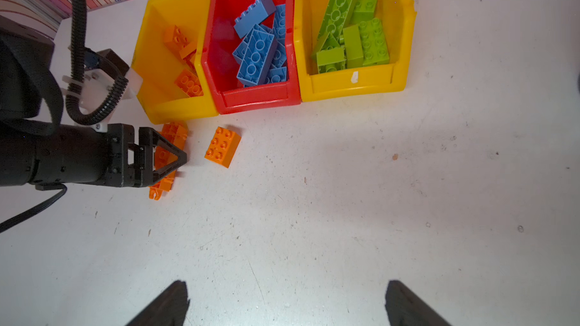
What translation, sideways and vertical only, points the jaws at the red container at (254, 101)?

left: 0.036 m / up: 0.037 m

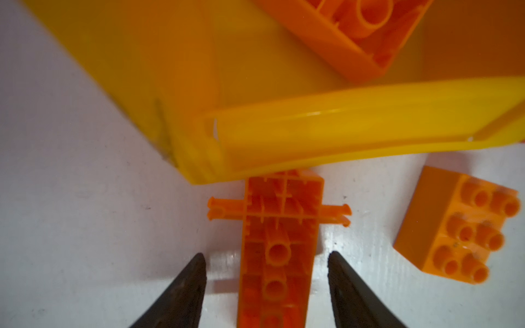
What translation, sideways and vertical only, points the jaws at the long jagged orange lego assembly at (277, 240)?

right: 0.006 m / up: 0.030 m

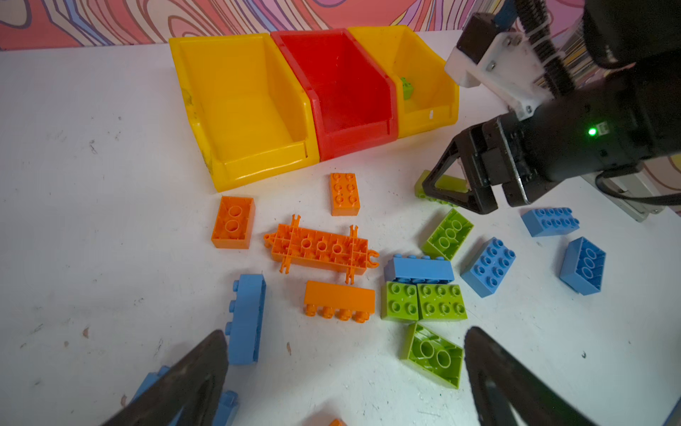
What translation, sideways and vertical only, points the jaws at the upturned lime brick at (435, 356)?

right: 0.085 m / down: 0.121 m

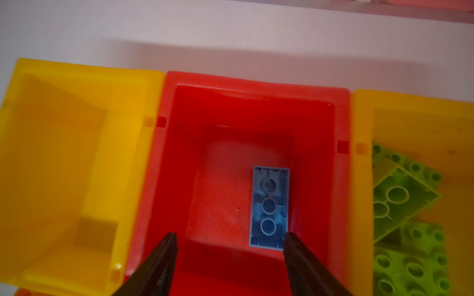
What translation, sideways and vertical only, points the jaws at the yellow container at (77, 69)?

left: 0.110 m / up: 0.081 m

